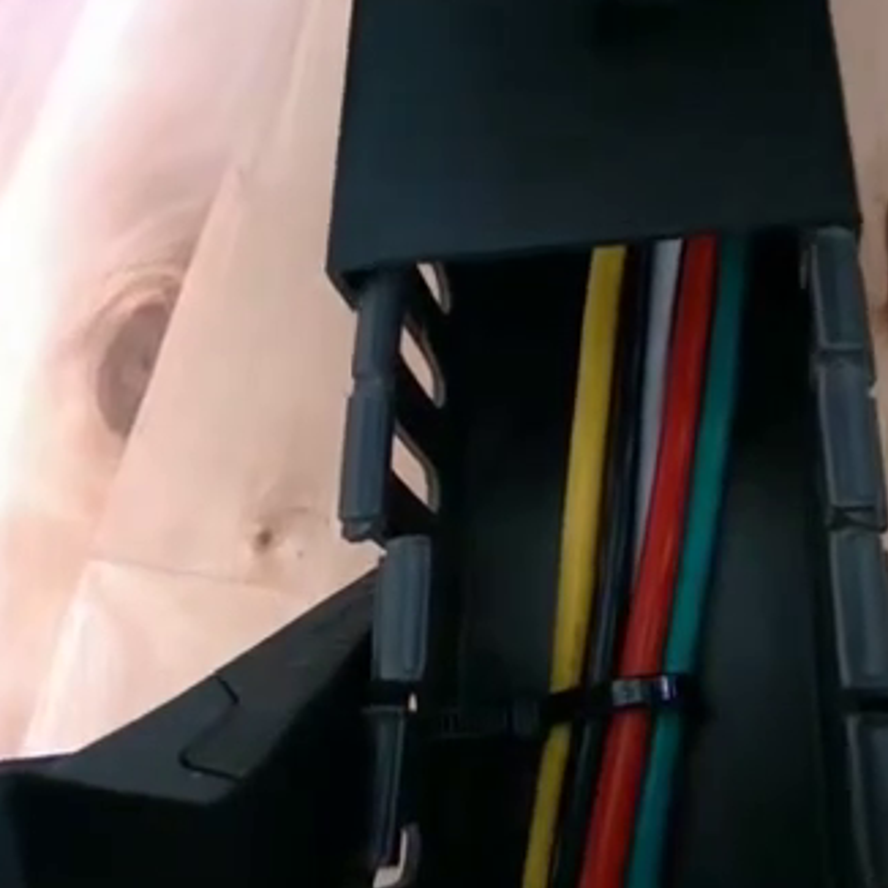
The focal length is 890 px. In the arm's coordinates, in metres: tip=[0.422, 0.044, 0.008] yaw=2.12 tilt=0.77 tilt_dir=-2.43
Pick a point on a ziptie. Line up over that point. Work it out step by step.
Ziptie: pixel (589, 698)
Going straight down, the gripper lands at: (635, 613)
Offset right in the picture ≈ -0.006 m
Offset up in the picture ≈ -0.012 m
Picture right, in the arm's axes = (cos(yaw), sin(yaw)) = (cos(2.12), sin(2.12)) = (-0.522, 0.853)
Picture up, in the arm's axes = (-sin(yaw), cos(yaw)) = (-0.853, -0.522)
Move = offset right * picture right + offset up * picture up = -0.006 * (-0.522, 0.853) + (-0.012) * (-0.853, -0.522) = (0.013, 0.001) m
Target = tip + move = (0.422, 0.044) + (0.013, 0.001) = (0.435, 0.045) m
Length of the move = sqrt(0.013^2 + 0.001^2) = 0.013 m
Already lined up (within 0.02 m)? 0.013 < 0.02, so yes
